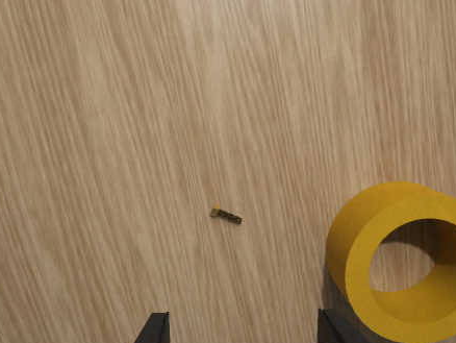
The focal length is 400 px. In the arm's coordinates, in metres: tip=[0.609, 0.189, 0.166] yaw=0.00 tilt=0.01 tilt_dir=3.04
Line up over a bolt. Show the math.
Bolt: at (224, 214)
Where the gripper would land: (226, 196)
Error right in the image ≈ -0.001 m
Error up in the image ≈ -0.013 m
Image right, in the arm's axes = (cos(yaw), sin(yaw)) = (cos(0.00), sin(0.00)) = (1.000, 0.000)
Image up, in the arm's axes = (-sin(yaw), cos(yaw)) = (0.000, 1.000)
Move = error right · image right + error up · image up = -0.001 · (1.000, 0.000) + (-0.013) · (0.000, 1.000) = (-0.001, -0.013) m
New position = tip + move = (0.609, 0.189) + (-0.001, -0.013) = (0.608, 0.176) m
Length of the move = √((-0.001)² + (-0.013)²) = 0.013 m
Lined up to begin with (within 0.02 m)? 0.013 < 0.02, so yes
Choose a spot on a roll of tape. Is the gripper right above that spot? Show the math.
Roll of tape: at (446, 284)
Where the gripper would land: (226, 196)
Error right in the image ≈ 0.164 m
Error up in the image ≈ -0.065 m
Image right, in the arm's axes = (cos(yaw), sin(yaw)) = (cos(0.00), sin(0.00)) = (1.000, 0.000)
Image up, in the arm's axes = (-sin(yaw), cos(yaw)) = (0.000, 1.000)
Move = error right · image right + error up · image up = 0.164 · (1.000, 0.000) + (-0.065) · (0.000, 1.000) = (0.164, -0.065) m
New position = tip + move = (0.609, 0.189) + (0.164, -0.065) = (0.773, 0.124) m
Length of the move = √(0.164² + (-0.065)²) = 0.176 m
Lined up (within 0.02 m)? 0.176 ≥ 0.02, so no
